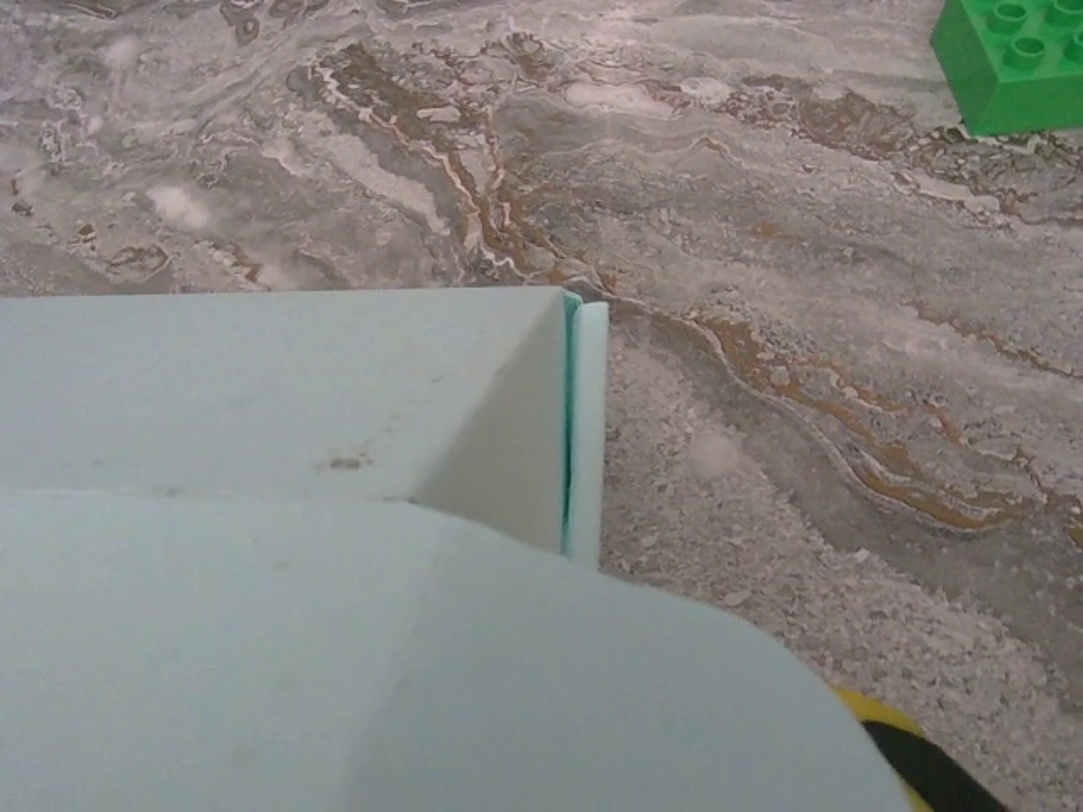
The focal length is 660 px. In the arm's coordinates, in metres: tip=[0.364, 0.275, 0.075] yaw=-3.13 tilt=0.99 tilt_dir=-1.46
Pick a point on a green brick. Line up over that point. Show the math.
Green brick: at (1016, 58)
Where the gripper would land: (590, 704)
Error right in the image ≈ 0.130 m
Error up in the image ≈ 0.159 m
Image right, in the arm's axes = (cos(yaw), sin(yaw)) = (cos(-3.13), sin(-3.13)) = (-1.000, -0.012)
Image up, in the arm's axes = (-sin(yaw), cos(yaw)) = (0.012, -1.000)
Move = error right * image right + error up * image up = 0.130 * (-1.000, -0.012) + 0.159 * (0.012, -1.000) = (-0.128, -0.161) m
Goal = tip + move = (0.364, 0.275) + (-0.128, -0.161) = (0.236, 0.114) m
Distance to move = sqrt((-0.128)^2 + (-0.161)^2) = 0.206 m
Lined up before the move (within 0.02 m)? 0.206 >= 0.02, so no
